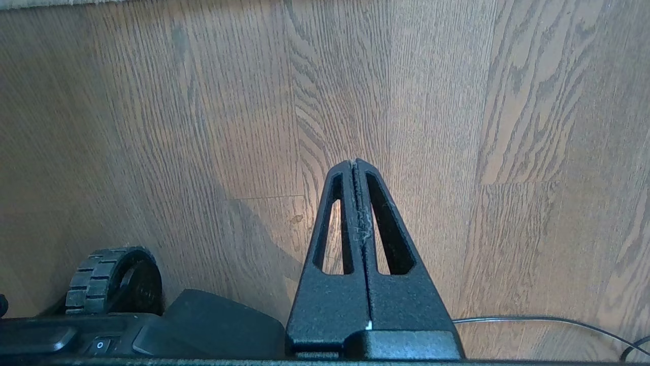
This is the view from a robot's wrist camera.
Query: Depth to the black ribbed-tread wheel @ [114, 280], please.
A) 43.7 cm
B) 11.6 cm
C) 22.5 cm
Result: A) 43.7 cm
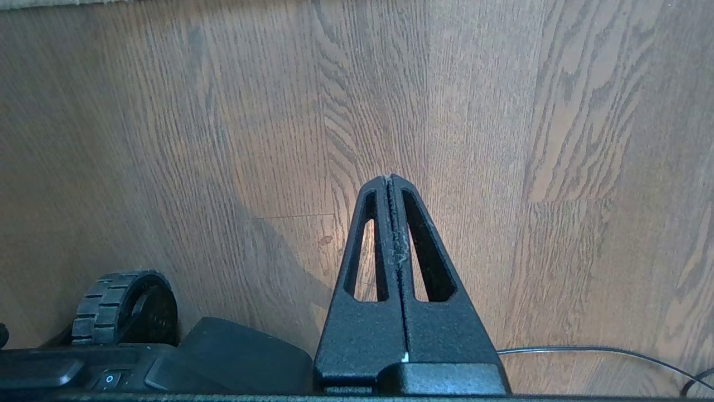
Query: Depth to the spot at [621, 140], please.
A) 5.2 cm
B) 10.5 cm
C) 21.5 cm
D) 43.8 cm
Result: D) 43.8 cm
